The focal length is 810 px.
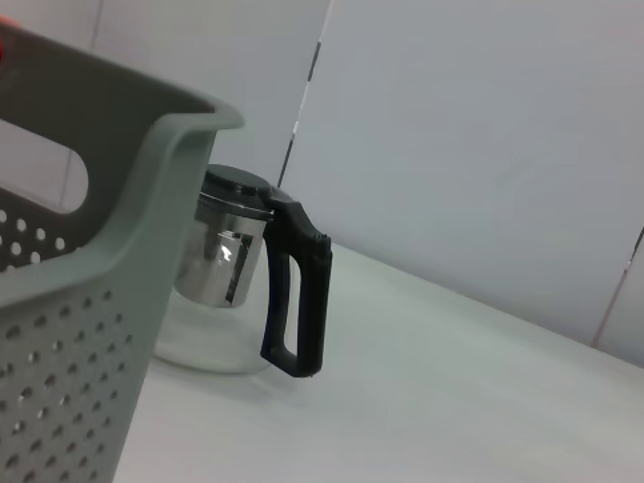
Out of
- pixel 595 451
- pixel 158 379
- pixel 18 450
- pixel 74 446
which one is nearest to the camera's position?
pixel 18 450

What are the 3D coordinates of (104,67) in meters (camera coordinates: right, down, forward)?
(-0.080, -0.064, 0.303)

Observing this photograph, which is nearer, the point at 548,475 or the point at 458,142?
the point at 548,475

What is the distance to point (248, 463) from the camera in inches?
16.96

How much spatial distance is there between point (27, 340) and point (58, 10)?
0.391 m

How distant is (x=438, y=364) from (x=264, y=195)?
239mm

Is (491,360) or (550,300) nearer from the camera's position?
(491,360)

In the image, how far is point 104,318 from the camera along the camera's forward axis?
234mm

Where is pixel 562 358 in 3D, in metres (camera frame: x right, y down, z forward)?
(0.227, 0.111, 0.771)

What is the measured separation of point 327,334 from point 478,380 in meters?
0.126

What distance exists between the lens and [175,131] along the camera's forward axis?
22.0 centimetres

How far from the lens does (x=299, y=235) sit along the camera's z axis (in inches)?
19.08

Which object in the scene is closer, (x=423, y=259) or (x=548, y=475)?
(x=548, y=475)

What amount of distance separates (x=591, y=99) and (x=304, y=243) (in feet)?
1.532

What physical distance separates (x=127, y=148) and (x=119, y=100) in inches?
0.70

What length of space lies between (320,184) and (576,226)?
28.4 centimetres

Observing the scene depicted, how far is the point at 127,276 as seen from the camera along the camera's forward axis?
23.7cm

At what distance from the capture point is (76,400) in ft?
0.776

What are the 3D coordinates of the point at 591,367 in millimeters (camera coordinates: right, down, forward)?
(254, 120, 770)

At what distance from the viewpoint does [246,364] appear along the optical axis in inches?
20.91

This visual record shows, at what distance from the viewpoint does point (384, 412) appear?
540 millimetres

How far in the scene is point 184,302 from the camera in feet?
1.709

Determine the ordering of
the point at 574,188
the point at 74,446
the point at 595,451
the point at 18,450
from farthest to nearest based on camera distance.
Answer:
1. the point at 574,188
2. the point at 595,451
3. the point at 74,446
4. the point at 18,450
